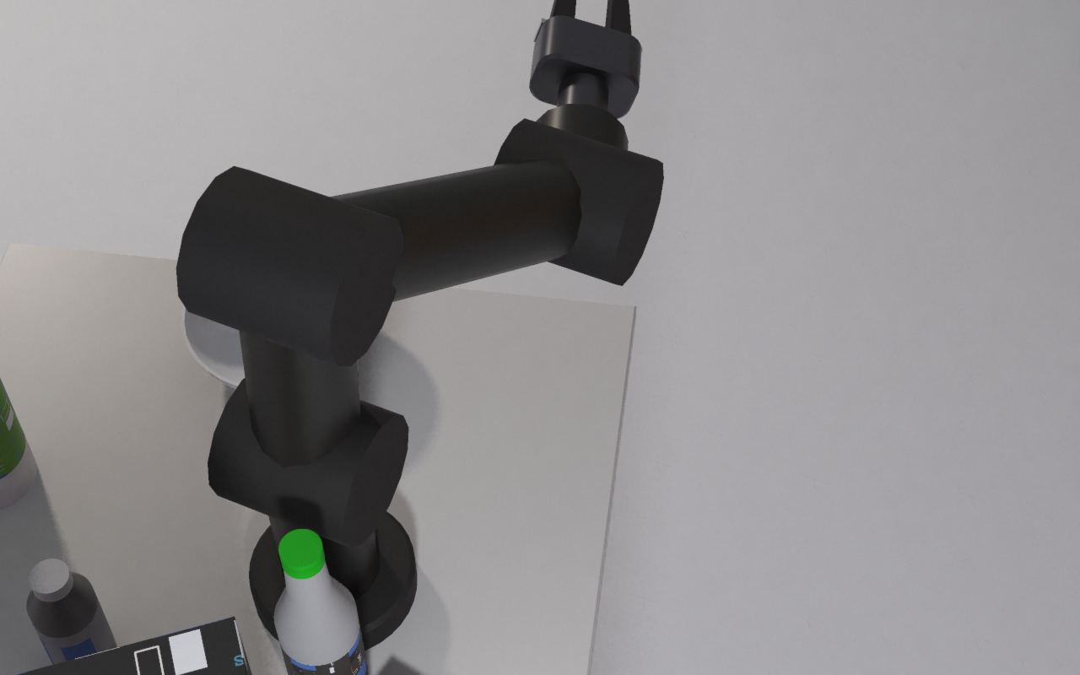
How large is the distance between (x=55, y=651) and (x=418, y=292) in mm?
426

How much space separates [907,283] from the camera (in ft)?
8.104

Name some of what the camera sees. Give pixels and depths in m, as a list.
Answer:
- bottle (67, 612): 1.290 m

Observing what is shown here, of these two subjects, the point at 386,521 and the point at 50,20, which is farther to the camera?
the point at 50,20

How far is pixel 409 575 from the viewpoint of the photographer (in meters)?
1.379

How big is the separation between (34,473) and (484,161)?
126.1cm

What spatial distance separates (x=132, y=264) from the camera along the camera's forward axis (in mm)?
1627

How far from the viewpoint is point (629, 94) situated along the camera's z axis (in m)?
1.416

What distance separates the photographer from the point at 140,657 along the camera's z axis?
1.033 meters

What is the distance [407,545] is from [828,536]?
0.952 metres

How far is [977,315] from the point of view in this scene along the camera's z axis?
95.76 inches

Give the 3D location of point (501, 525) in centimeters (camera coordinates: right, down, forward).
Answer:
(-3.3, 15.9, 144.7)

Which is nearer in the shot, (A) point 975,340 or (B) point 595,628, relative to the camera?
(B) point 595,628

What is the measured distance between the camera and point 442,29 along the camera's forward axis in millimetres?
2805

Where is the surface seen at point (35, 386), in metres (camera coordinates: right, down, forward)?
(-0.455, 0.044, 1.539)

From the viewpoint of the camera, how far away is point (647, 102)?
269.9 centimetres

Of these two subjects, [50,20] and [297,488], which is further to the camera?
[50,20]

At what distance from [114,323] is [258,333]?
0.524 metres
